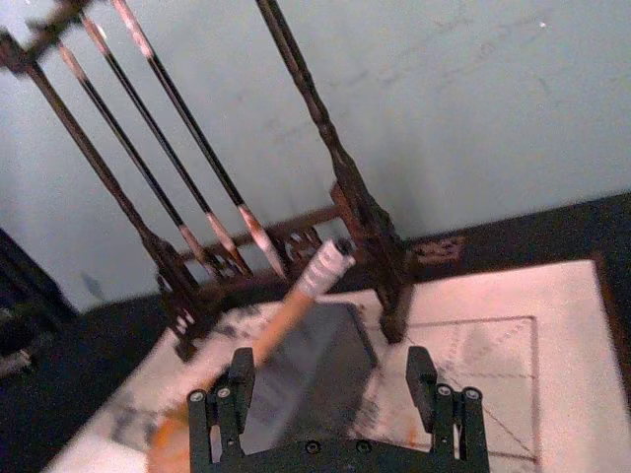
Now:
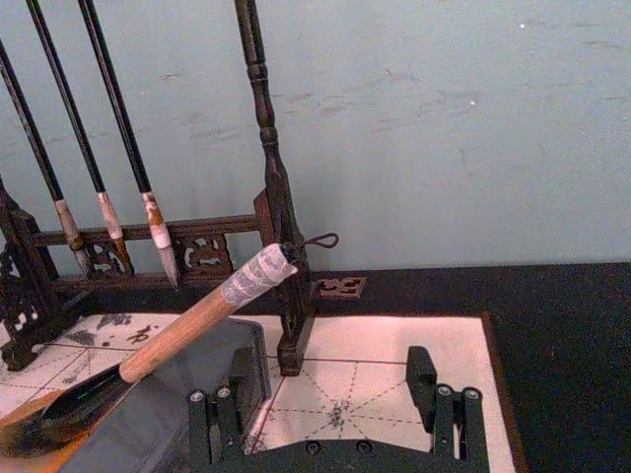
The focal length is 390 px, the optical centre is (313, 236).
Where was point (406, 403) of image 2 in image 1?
[509, 358]
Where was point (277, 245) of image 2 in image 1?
[332, 243]
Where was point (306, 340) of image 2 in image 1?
[406, 308]
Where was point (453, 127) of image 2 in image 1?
[524, 58]
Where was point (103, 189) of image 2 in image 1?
[209, 210]
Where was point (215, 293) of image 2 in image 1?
[295, 289]
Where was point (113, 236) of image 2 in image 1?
[227, 246]
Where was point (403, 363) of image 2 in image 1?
[505, 318]
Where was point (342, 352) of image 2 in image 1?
[443, 315]
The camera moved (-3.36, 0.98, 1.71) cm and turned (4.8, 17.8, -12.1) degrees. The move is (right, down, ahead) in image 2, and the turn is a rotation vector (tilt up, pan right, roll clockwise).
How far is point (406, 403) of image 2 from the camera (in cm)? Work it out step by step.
In image 1: (509, 358)
Lens distortion: small
Without the rotation = (509, 358) rotated by (-4.8, -17.8, 12.1) degrees = (348, 407)
Shift in x = 348 - 406 = -58 px
Pixels from centre = 348 - 313 = 35 px
Depth = (focal length * move right - pixels from centre * move ahead) / shift = (390 * (-3.36) - 35 * 1.71) / (-58) = (-1310.4 - 59.85) / (-58) = -1370.25 / (-58) = 23.6 cm
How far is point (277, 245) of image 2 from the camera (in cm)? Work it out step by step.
In image 1: (332, 243)
Lens distortion: small
Without the rotation = (332, 243) rotated by (-4.8, -17.8, 12.1) degrees = (203, 267)
Shift in x = 203 - 277 = -74 px
Pixels from centre = 203 - 313 = -110 px
Depth = (focal length * move right - pixels from centre * move ahead) / shift = (390 * (-3.36) - (-110) * 1.71) / (-74) = (-1310.4 - (-188.1)) / (-74) = -1122.3 / (-74) = 15.2 cm
